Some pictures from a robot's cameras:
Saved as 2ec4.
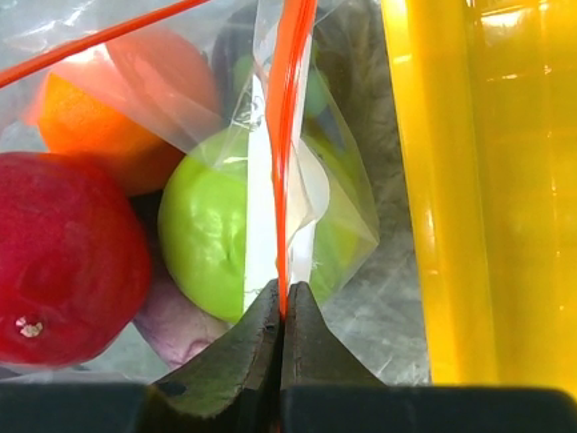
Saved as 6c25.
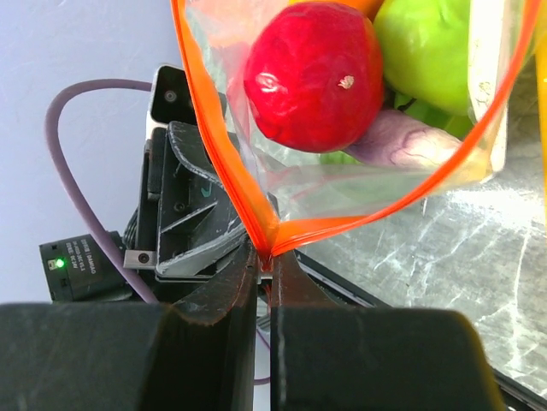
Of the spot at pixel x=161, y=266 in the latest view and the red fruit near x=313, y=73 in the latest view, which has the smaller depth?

the red fruit near x=313, y=73 in the latest view

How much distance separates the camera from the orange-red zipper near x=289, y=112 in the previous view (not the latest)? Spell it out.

fourteen centimetres

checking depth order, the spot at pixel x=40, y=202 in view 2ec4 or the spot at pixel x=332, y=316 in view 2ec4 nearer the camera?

the spot at pixel x=40, y=202 in view 2ec4

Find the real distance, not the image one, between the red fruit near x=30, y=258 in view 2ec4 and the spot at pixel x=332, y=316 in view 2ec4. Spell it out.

nineteen centimetres

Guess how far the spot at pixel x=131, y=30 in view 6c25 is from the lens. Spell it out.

fifty-eight centimetres

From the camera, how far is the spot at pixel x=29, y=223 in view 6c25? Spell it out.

fifty-seven centimetres

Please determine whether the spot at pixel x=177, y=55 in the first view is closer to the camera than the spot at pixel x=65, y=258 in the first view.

no

